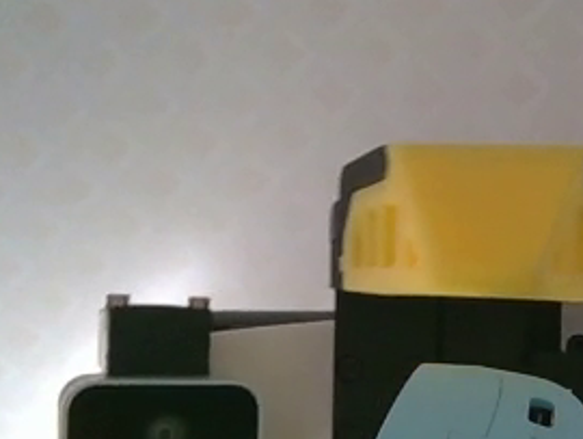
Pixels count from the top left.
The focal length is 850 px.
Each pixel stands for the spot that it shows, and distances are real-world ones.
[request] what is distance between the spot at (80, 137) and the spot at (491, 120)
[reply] It comes to 33.5 centimetres.
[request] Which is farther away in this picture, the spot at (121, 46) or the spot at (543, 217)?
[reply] The farther one is the spot at (121, 46).
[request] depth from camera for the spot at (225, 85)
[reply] Looks like 71.3 centimetres.
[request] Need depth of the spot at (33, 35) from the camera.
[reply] The depth is 73.3 centimetres.
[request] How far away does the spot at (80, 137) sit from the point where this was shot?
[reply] Its depth is about 74.6 centimetres.
